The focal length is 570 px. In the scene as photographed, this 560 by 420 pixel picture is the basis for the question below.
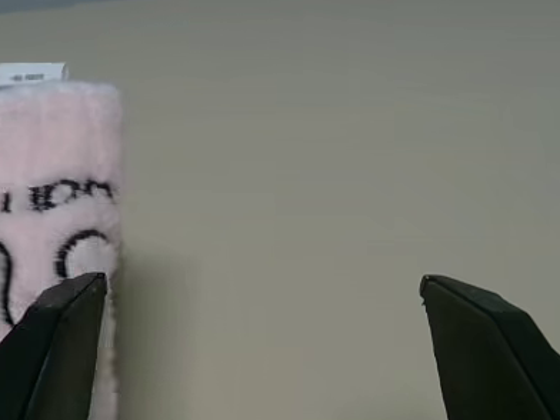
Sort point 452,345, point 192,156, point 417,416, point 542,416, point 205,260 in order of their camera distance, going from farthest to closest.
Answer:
point 192,156 > point 205,260 > point 417,416 > point 452,345 > point 542,416

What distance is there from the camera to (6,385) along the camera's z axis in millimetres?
76

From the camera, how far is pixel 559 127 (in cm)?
35.8

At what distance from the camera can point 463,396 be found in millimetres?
106

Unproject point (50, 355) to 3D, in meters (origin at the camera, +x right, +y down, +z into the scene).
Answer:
(-0.036, 0.023, 0.084)

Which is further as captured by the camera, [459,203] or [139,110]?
[139,110]

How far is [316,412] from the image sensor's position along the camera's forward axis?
17.6 cm

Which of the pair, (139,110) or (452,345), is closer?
(452,345)

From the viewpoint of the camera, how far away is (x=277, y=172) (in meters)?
0.318

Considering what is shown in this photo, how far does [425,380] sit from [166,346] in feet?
0.295

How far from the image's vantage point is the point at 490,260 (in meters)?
0.243

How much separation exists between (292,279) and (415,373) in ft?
0.213

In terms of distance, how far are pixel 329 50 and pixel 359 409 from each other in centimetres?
40.1

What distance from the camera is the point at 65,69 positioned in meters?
0.505

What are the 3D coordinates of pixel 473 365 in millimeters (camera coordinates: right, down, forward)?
(34, 28, 103)

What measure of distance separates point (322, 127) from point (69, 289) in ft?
0.918

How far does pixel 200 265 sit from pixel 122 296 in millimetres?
37

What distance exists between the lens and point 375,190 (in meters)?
0.297

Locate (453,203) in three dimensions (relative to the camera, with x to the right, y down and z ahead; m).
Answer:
(0.083, -0.003, 0.284)

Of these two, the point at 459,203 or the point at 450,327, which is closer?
the point at 450,327

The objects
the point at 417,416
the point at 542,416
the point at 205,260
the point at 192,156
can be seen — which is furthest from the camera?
the point at 192,156

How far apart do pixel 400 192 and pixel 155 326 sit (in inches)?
5.80

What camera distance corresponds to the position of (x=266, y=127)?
373mm
